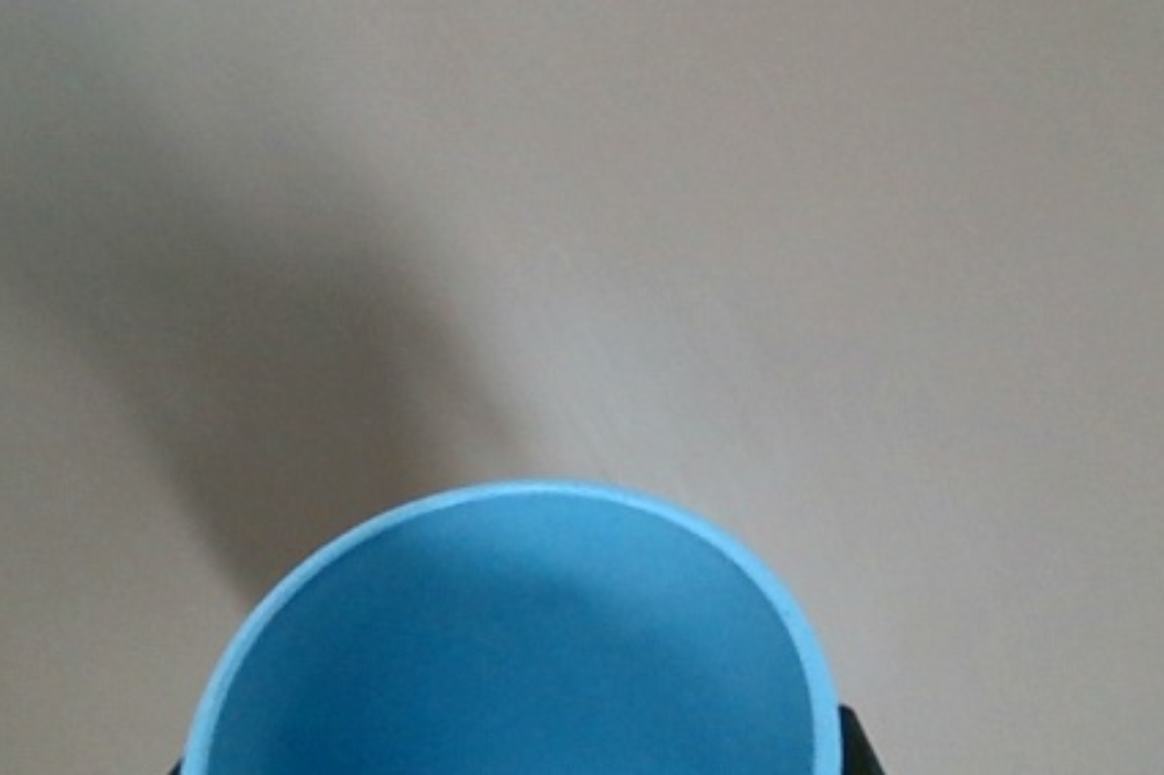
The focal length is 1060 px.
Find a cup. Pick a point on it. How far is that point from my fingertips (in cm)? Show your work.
Where the fingertips would meet: pixel (539, 760), depth ≈ 16.4 cm
Cup: pixel (513, 754), depth ≈ 17.3 cm
Forward = object depth − fingertip depth = 17.3 − 16.4 = 0.9 cm
Right of the fingertips ≈ -0.5 cm
Down from the fingertips ≈ 0.3 cm
Total distance = √(forward² + right² + down²) = √(0.9² + (-0.5)² + 0.3²) = 1.1 cm
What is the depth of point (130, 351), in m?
0.308
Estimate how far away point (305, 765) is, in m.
0.147
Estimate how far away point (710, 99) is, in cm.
33.6
